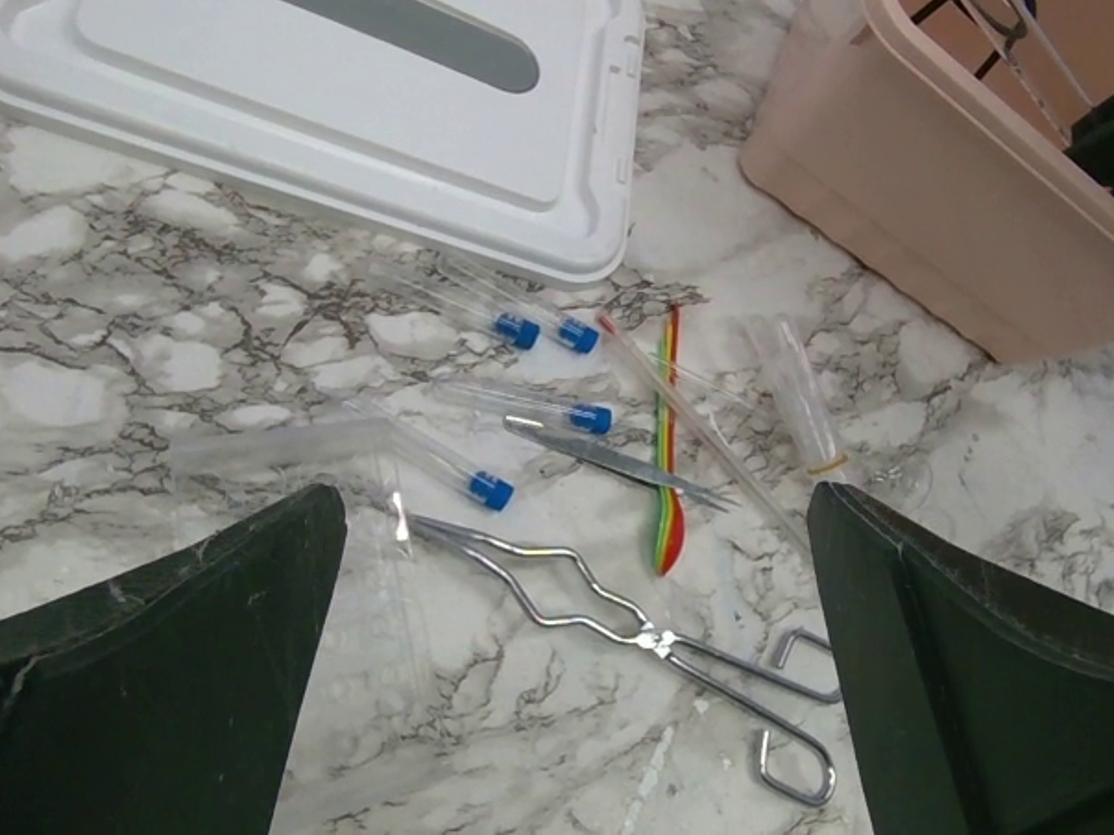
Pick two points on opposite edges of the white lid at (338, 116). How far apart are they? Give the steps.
Actual span ≈ 27.7 cm
Opposite edges: (24, 116), (636, 116)
Apparent span = 636 - 24 = 612 px
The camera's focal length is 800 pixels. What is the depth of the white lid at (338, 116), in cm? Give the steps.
Distance = focal length · actual span / apparent span = 800 · 27.7 / 612 = 36.2 cm
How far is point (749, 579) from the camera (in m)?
0.40
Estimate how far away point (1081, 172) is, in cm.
38.3
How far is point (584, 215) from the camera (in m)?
0.41
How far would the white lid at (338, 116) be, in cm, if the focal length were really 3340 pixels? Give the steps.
Distance = focal length · actual span / apparent span = 3340 · 27.7 / 612 = 151.2 cm
